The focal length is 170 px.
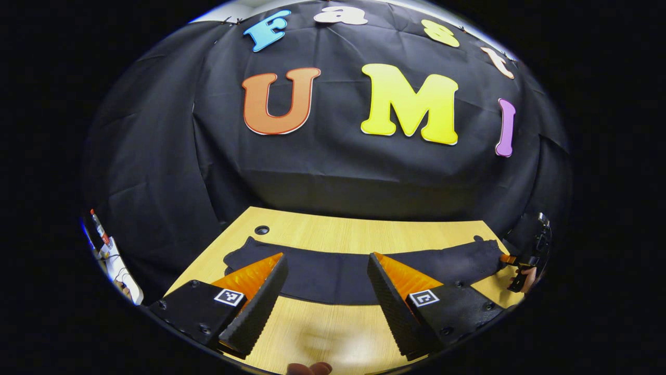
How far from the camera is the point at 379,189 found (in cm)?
56.3

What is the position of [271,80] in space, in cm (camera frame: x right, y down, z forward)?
(-22.4, -46.2, 46.1)

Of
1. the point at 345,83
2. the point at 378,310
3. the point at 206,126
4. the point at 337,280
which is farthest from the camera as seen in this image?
the point at 206,126

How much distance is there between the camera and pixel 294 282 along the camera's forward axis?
0.34 metres

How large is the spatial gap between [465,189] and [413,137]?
1.067 ft

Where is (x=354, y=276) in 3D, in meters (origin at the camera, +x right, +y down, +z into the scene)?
(0.056, 0.244, 0.366)

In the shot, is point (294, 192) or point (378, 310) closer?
point (378, 310)

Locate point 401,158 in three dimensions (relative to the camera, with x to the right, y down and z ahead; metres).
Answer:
(0.228, -0.122, 0.504)

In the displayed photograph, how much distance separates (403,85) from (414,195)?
438 mm

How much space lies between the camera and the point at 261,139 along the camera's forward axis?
21.67 inches

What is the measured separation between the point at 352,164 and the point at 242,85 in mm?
581

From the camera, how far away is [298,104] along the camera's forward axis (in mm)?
489

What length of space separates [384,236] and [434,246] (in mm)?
187

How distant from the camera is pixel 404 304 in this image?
0.212ft

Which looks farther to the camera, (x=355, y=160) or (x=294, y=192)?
(x=294, y=192)

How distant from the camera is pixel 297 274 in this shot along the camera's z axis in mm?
364

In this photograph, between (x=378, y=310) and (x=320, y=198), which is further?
(x=320, y=198)

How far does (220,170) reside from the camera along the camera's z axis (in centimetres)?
62.3

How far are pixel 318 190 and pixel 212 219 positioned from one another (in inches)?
22.37

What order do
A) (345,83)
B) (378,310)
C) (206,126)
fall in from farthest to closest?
(206,126), (345,83), (378,310)

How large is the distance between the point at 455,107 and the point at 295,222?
74.7 centimetres

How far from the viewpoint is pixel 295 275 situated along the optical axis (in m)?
0.36

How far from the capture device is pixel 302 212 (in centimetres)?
66.1
